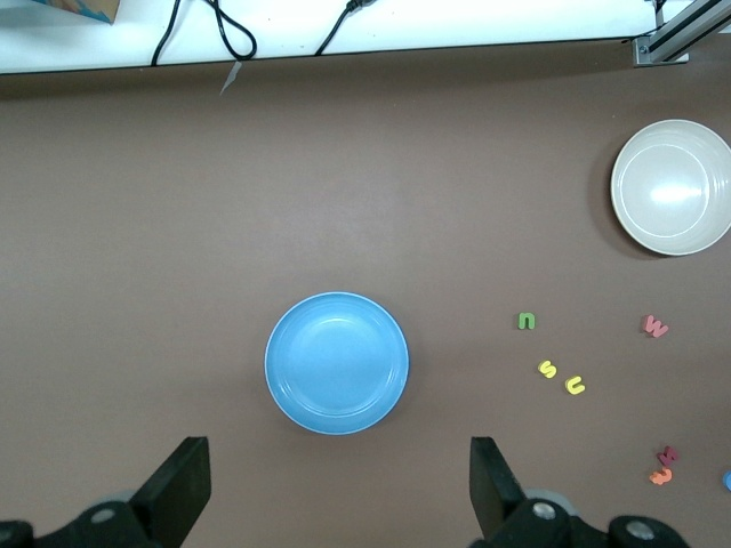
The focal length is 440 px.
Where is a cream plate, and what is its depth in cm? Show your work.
Position in the image: (671, 194)
Endpoints: (671, 120), (671, 255)
Span in pixels = 255 - 120 = 135 px
Physical span ≈ 19.8 cm
Depth = focal length * physical span / span in pixels = 440 * 19.8 / 135 = 64.5 cm
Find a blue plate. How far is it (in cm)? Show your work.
Position in the image: (336, 360)
Endpoints: (265, 363), (408, 363)
Span in pixels = 408 - 265 = 143 px
Physical span ≈ 19.9 cm
Depth = focal length * physical span / span in pixels = 440 * 19.9 / 143 = 61.2 cm
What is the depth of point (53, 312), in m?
0.615
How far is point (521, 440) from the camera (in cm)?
65.1
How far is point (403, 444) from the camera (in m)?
0.641
